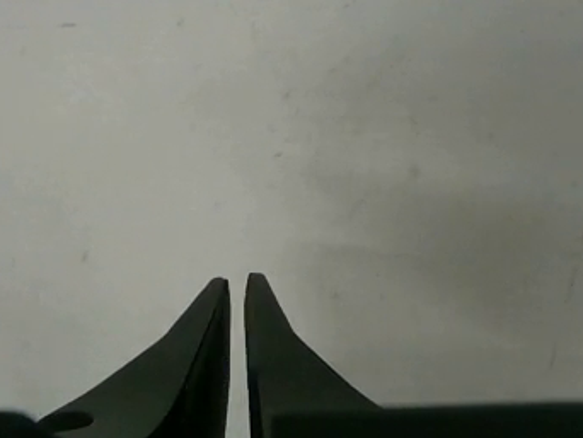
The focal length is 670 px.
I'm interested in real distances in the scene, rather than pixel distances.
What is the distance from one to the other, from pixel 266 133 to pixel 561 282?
0.276 ft

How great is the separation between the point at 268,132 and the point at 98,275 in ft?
0.349

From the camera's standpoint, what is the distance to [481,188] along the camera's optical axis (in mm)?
151

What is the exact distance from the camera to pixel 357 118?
166 mm

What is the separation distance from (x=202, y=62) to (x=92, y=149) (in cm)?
6.6

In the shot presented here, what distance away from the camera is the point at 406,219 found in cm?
16.4

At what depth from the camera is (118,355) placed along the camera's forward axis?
0.257 meters

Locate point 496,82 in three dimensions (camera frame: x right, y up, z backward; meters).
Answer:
(0.043, 0.029, -0.143)

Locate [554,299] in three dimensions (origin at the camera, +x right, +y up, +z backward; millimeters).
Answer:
(56, -17, -147)

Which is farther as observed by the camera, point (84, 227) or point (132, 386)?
point (84, 227)

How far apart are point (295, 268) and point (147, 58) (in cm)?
8.1

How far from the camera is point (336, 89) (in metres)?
0.168

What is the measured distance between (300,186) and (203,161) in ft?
0.121

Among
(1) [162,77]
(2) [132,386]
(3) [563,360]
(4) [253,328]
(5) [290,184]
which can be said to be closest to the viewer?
(2) [132,386]

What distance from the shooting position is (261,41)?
179mm

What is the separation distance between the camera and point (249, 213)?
0.645 feet

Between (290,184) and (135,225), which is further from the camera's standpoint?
(135,225)

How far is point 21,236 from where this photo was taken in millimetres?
283

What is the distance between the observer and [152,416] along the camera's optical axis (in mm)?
75

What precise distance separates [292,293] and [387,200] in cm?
4.4

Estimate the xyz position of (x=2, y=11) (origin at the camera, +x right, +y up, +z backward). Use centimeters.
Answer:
(-11.3, 8.1, -25.3)

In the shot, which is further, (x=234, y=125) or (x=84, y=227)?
(x=84, y=227)

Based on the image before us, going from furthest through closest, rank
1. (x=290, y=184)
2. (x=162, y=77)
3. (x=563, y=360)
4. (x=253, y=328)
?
(x=162, y=77)
(x=290, y=184)
(x=563, y=360)
(x=253, y=328)
